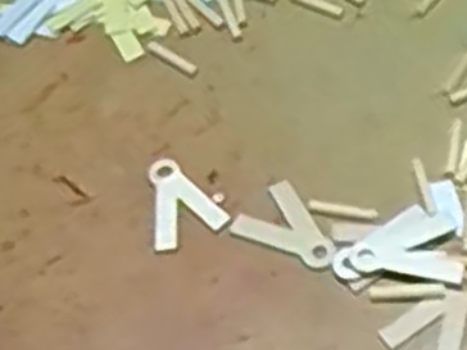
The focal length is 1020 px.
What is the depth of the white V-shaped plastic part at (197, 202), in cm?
43.8
